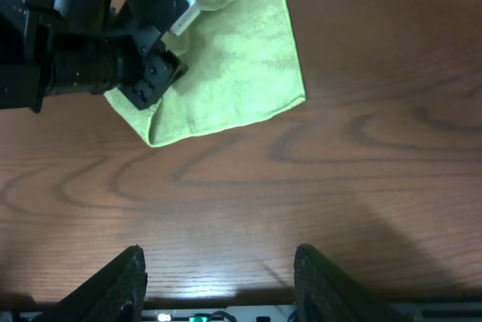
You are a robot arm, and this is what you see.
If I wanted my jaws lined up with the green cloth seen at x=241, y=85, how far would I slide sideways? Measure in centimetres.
3.2 cm to the right.
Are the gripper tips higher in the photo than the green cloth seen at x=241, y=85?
No.
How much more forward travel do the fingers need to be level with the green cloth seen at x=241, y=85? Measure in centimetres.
32.7 cm.
